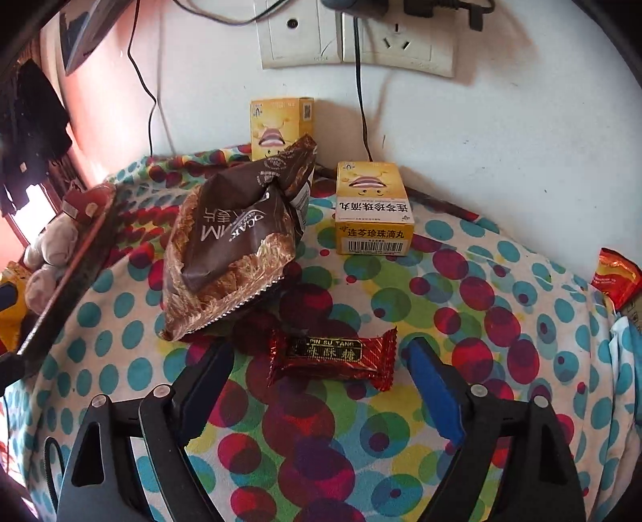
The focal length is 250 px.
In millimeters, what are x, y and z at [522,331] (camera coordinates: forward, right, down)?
(118, 132, 38)

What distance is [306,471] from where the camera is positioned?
0.088 metres

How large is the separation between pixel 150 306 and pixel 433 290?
200mm

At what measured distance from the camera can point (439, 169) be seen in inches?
6.89

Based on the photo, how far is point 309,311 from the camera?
0.144 m

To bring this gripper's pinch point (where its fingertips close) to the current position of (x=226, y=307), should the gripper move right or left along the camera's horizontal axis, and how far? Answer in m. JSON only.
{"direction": "left", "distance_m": 0.040}

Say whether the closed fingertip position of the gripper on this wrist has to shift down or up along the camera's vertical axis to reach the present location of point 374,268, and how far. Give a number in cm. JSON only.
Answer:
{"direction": "up", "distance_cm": 3.9}

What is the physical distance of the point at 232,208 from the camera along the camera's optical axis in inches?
4.51

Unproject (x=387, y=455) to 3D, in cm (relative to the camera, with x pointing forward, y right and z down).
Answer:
(9.0, 3.1, 8.6)

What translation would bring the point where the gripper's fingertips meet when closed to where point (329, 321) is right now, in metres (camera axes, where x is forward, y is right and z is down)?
(0.010, 0.004, -0.009)

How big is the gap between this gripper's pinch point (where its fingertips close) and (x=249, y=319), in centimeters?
4.7

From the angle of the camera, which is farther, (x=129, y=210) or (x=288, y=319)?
(x=129, y=210)

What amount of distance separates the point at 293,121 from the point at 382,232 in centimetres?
11.7

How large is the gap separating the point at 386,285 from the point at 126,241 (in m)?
0.261

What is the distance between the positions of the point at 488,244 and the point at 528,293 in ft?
0.174

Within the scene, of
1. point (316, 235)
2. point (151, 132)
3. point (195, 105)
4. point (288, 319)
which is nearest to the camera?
point (288, 319)

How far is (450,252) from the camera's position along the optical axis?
164 mm

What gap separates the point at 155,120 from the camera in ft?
0.987

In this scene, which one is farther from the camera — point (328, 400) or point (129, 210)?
point (129, 210)

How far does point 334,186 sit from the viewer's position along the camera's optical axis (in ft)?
0.731

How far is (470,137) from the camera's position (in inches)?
5.54

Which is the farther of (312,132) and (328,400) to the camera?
(312,132)

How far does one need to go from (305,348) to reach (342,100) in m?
0.192

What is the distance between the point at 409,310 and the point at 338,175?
4.50 inches

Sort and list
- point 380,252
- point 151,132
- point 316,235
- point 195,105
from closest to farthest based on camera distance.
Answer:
1. point 380,252
2. point 316,235
3. point 195,105
4. point 151,132

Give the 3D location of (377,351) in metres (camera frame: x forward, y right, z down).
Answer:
(0.107, 0.026, 0.036)

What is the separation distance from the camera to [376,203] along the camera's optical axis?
0.512 ft
